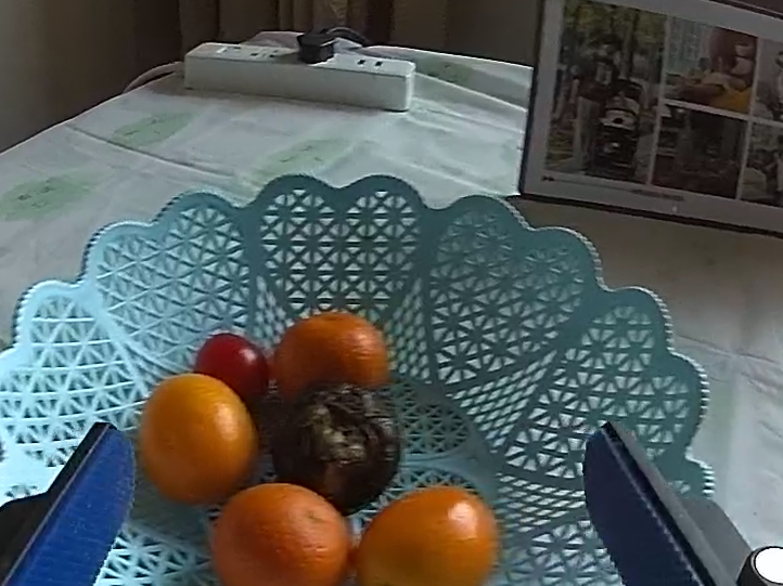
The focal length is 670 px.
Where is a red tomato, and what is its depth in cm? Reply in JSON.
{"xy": [233, 360], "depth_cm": 22.8}
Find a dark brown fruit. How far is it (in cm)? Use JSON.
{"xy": [336, 445], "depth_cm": 18.9}
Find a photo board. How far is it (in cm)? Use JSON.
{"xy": [718, 116], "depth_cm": 36.6}
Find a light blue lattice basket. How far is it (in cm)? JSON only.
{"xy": [533, 304], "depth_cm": 25.2}
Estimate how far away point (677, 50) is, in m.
0.360
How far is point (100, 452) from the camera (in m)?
0.098
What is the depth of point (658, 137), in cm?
37.6
